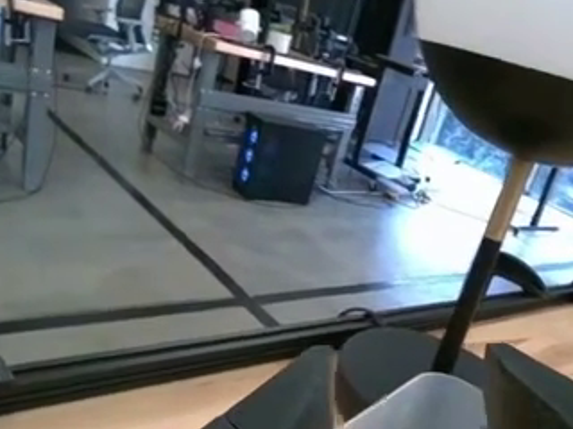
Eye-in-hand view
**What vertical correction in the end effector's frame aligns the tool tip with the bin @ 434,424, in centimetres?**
Down: 15.9cm.

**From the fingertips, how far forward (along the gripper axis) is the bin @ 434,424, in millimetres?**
About 211mm.

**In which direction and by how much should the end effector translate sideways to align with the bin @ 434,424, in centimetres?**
Right: 3.4cm.

